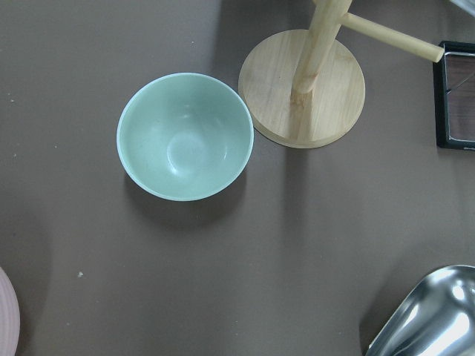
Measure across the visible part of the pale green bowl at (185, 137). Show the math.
Real span ≈ 13.5 cm
Edge pixels: (116, 137), (254, 137)
Span in pixels = 254 - 116 = 138 px
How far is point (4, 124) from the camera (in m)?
0.397
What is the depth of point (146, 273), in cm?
36.0
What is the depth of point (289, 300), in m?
0.356
